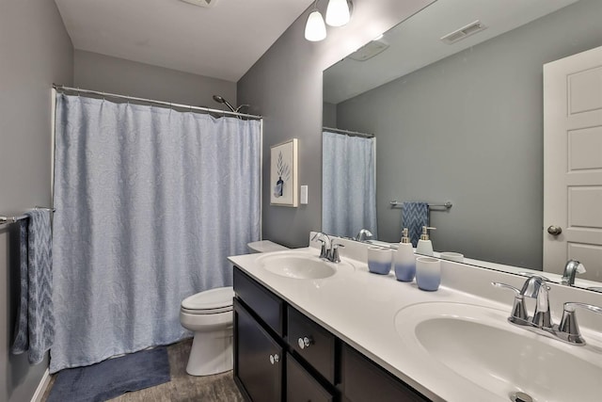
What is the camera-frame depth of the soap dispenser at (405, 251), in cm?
112.1
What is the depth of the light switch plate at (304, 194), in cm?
191.8
